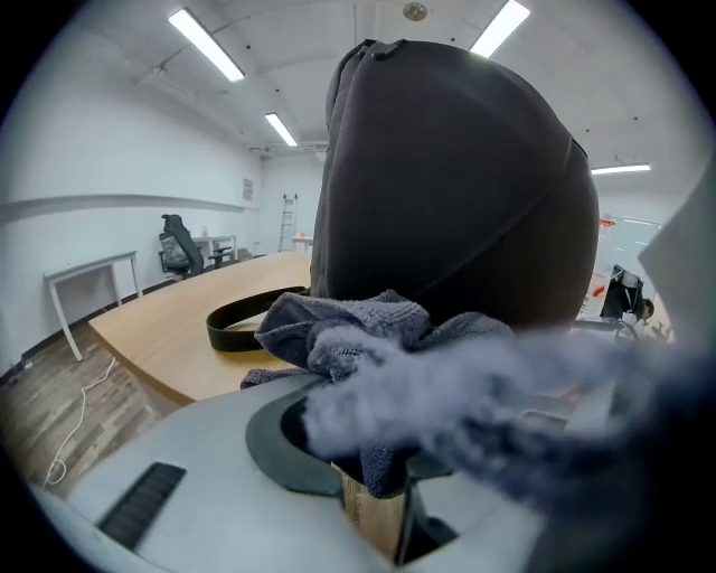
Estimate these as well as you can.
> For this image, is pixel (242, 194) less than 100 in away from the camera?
No.
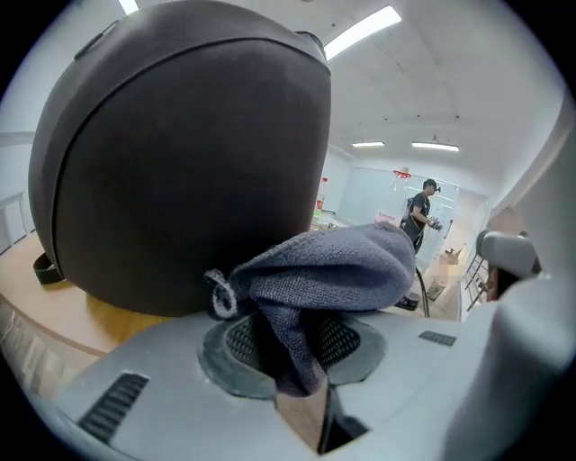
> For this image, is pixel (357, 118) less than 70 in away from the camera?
No.
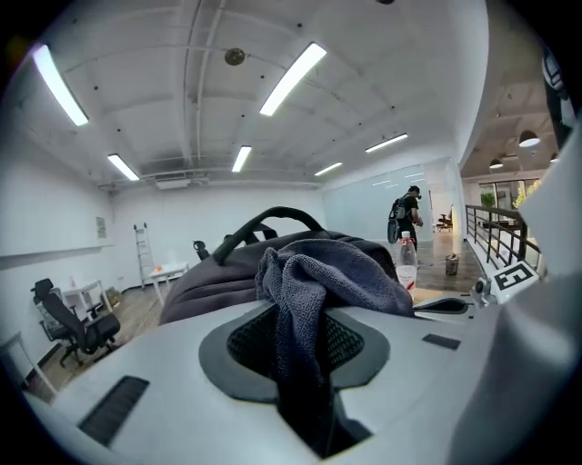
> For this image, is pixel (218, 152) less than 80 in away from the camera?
No.
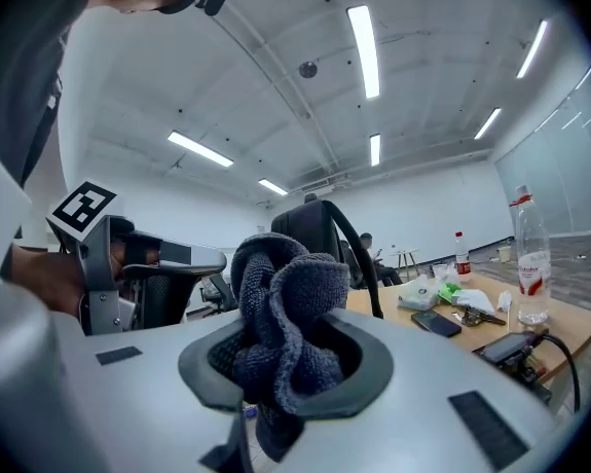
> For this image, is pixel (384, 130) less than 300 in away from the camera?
Yes.
